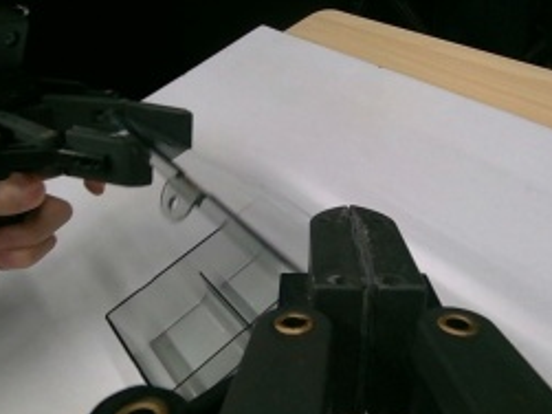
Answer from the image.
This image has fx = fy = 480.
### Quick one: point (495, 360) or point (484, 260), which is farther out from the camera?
point (484, 260)

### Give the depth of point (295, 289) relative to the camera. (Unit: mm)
~88 mm

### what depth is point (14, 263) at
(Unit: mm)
~294 mm

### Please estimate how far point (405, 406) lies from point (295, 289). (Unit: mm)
~28 mm

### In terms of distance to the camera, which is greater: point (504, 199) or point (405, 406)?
point (504, 199)

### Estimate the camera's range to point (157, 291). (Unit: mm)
~304 mm

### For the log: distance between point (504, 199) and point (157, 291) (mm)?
~241 mm

